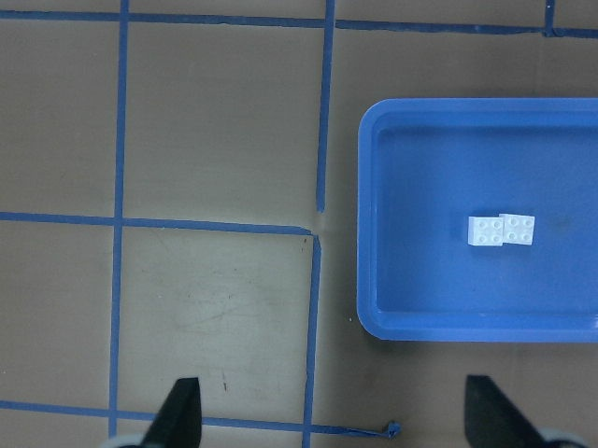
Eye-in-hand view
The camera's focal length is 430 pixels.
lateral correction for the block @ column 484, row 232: Right.
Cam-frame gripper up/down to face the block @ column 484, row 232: Up.
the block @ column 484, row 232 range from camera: 48.2 cm.
